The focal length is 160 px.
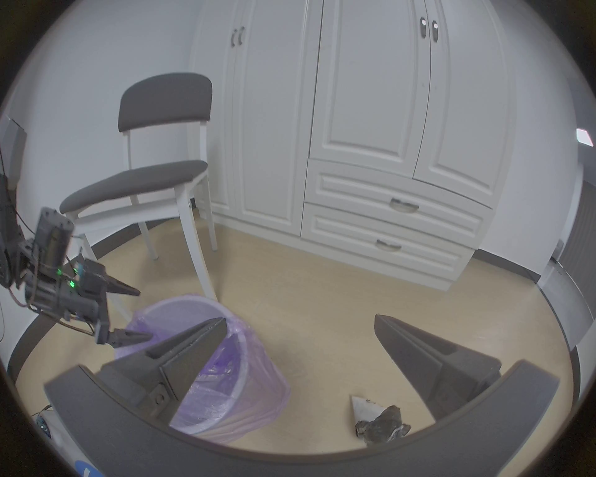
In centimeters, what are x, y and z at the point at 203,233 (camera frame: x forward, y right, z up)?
(89.3, -56.9, 3.0)

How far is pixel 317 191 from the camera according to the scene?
64.5 cm

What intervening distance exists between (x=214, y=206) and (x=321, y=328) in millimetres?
901

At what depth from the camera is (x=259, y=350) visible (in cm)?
22.7

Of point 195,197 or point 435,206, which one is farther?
point 195,197

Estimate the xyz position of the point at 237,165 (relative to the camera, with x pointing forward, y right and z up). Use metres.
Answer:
(0.737, -0.304, 0.366)

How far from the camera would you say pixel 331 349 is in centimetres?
41.2

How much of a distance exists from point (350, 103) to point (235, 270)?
0.793 meters

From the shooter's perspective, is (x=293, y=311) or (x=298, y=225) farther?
(x=298, y=225)

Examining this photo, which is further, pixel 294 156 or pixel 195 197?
pixel 195 197

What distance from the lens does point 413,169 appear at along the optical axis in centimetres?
46.6

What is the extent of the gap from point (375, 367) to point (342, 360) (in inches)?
4.03

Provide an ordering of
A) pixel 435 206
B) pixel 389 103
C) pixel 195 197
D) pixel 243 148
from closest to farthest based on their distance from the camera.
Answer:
pixel 389 103 → pixel 435 206 → pixel 243 148 → pixel 195 197

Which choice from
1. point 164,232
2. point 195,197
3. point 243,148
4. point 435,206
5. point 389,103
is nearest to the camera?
point 389,103

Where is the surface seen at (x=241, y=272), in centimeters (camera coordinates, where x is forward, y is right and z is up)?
(66.4, -23.9, -14.4)

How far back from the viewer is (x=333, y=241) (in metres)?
0.735

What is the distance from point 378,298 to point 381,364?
27.2 cm

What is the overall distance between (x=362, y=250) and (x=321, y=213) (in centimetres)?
24.7

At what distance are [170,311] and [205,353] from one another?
0.269 m

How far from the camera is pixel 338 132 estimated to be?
20.15 inches

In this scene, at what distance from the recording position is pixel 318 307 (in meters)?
0.544

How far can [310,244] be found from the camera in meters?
0.802

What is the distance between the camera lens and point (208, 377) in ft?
0.701
